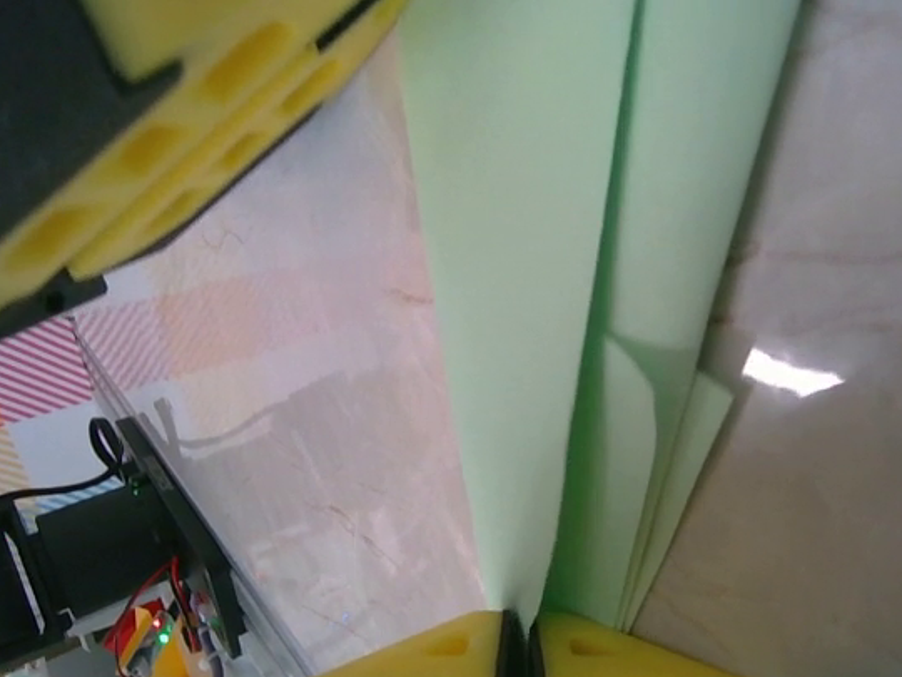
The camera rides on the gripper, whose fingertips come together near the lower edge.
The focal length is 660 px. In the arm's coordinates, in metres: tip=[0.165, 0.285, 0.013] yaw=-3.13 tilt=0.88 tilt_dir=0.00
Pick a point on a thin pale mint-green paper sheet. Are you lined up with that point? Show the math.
Thin pale mint-green paper sheet: pixel (513, 77)
Where the gripper would land if it went straight down: (518, 644)
Error right in the picture ~ -0.004 m
Error up in the picture ~ 0.072 m
Picture right, in the arm's axes = (cos(yaw), sin(yaw)) = (cos(-3.13), sin(-3.13)) = (-1.000, -0.012)
Picture up, in the arm's axes = (-sin(yaw), cos(yaw)) = (0.012, -1.000)
Move = error right * picture right + error up * picture up = -0.004 * (-1.000, -0.012) + 0.072 * (0.012, -1.000) = (0.005, -0.072) m
New position = tip + move = (0.165, 0.285) + (0.005, -0.072) = (0.170, 0.213) m
Distance to move = sqrt(0.005**2 + (-0.072)**2) = 0.072 m
Lined up (within 0.02 m)? 0.072 >= 0.02, so no
